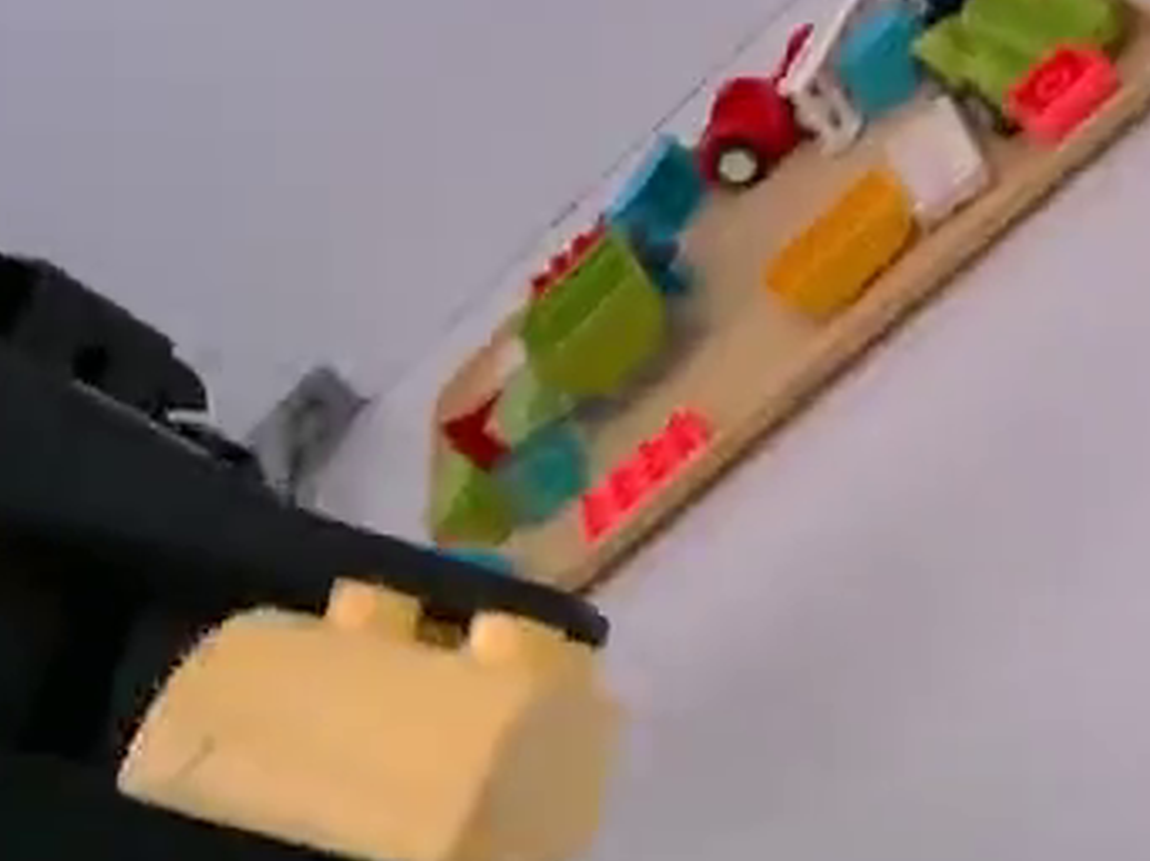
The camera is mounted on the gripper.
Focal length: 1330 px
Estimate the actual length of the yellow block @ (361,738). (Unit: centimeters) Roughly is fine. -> 4 centimetres
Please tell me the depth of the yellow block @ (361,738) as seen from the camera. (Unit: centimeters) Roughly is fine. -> 11 centimetres
